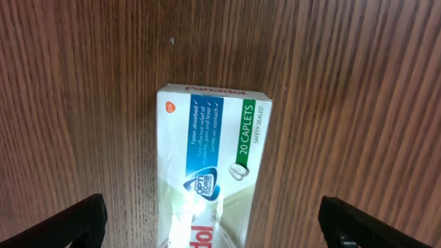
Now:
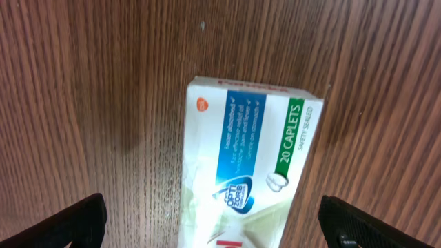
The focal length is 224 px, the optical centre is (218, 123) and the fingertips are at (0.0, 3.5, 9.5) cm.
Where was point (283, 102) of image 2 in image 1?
[238, 103]
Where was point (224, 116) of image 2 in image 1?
[189, 116]
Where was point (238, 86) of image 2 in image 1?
[202, 91]
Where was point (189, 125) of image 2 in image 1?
[160, 124]
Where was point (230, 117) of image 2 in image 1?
[194, 117]
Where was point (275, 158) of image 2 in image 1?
[235, 150]
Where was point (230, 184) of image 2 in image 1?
[198, 175]
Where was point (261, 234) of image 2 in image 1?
[229, 219]
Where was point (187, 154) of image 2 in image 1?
[160, 150]
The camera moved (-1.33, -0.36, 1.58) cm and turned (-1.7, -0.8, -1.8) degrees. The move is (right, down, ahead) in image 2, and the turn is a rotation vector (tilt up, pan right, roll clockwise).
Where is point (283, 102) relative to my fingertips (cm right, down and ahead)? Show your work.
Same point in image 1: (238, 103)
Lens distortion: small
Without the rotation = (238, 103) rotated by (1.7, 0.8, 1.8) degrees = (242, 97)
Shift in x = 242 − 283 = -41 px
Pixels from centre = 242 − 218 = 24 px
Depth = (focal length × move right − pixels from centre × move ahead) / shift = (224 × (-1.33) − 24 × 1.58) / (-41) = (-297.92 − 37.92) / (-41) = -335.84 / (-41) = 8.2 cm
Right of the camera = (x − centre x) × depth / focal length = (283 − 218) × 8.2 / 224 = 2.4 cm
Down from the camera = (y − centre y) × depth / focal length = (102 − 123) × 8.2 / 224 = -0.8 cm
From the fingertips = (right, down, depth) − fingertips = (2.4, -0.8, 8.2) − (0.0, 3.5, 9.5) = (2.4, -4.3, -1.3) cm
Between the fingers? no
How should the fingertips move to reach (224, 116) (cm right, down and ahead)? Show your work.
Same point in image 1: (189, 116)
Lens distortion: small
Without the rotation = (189, 116) rotated by (1.7, 0.8, 1.8) degrees = (192, 108)
Shift in x = 192 − 224 = -32 px
Pixels from centre = 192 − 218 = -26 px
Depth = (focal length × move right − pixels from centre × move ahead) / shift = (224 × (-1.33) − (-26) × 1.58) / (-32) = (-297.92 − (-41.08)) / (-32) = -256.84 / (-32) = 8.0 cm
Right of the camera = (x − centre x) × depth / focal length = (224 − 218) × 8.0 / 224 = 0.2 cm
Down from the camera = (y − centre y) × depth / focal length = (116 − 123) × 8.0 / 224 = -0.2 cm
From the fingertips = (right, down, depth) − fingertips = (0.2, -0.2, 8.0) − (0.0, 3.5, 9.5) = (0.2, -3.7, -1.5) cm
Between the fingers? no
